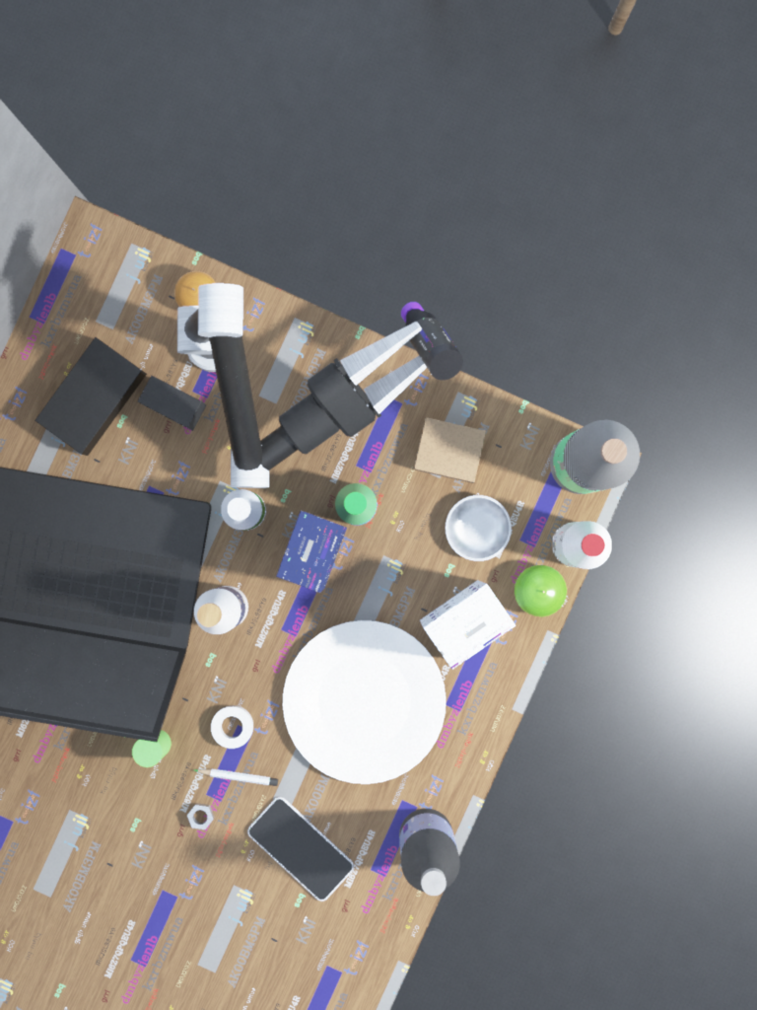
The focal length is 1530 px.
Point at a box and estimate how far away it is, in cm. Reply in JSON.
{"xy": [311, 551], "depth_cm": 199.8}
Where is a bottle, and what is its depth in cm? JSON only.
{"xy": [595, 458], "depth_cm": 189.3}
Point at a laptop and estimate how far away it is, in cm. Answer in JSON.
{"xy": [95, 601], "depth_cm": 215.5}
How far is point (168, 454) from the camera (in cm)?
217.1
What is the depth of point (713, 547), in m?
3.06
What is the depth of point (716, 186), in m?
3.08
